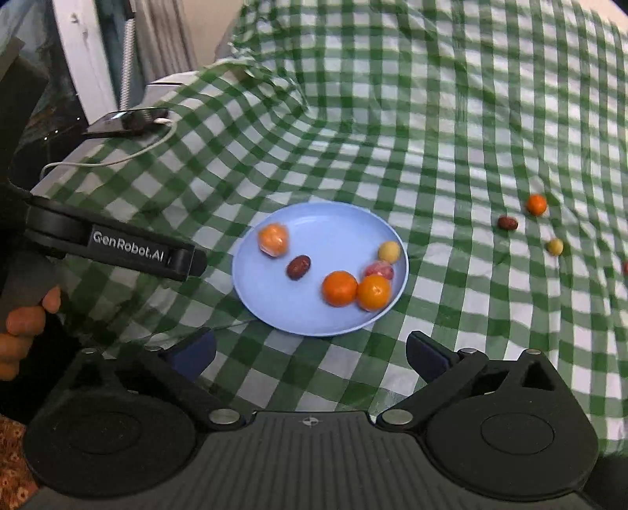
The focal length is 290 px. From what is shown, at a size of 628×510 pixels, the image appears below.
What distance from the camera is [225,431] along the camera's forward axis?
2.07 inches

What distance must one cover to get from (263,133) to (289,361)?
423 millimetres

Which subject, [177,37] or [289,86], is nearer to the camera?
[289,86]

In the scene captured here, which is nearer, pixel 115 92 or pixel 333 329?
pixel 333 329

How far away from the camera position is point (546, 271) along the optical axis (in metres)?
0.304

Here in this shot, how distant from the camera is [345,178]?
0.465 meters

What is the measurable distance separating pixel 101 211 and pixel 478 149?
61.9cm

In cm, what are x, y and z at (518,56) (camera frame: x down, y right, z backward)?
(-41.5, 41.4, -36.7)

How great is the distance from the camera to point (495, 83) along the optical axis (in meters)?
0.418

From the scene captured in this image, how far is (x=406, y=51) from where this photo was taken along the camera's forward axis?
46.3 centimetres

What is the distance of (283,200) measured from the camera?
0.431 meters

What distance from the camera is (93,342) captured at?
0.256 meters

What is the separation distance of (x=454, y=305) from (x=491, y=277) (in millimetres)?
71

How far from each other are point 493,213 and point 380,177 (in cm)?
19.4

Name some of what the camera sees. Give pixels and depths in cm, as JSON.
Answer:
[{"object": "red wrapped fruit", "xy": [378, 270], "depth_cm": 30.8}, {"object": "light blue plate", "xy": [333, 219], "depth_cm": 38.7}, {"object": "brown date", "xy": [298, 267], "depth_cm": 32.7}, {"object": "yellow fruit", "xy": [555, 246], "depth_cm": 31.3}]

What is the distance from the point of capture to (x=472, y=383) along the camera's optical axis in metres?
0.071

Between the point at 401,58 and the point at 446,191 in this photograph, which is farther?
the point at 401,58

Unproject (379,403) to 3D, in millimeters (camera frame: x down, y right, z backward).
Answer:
(123, 58, -229)
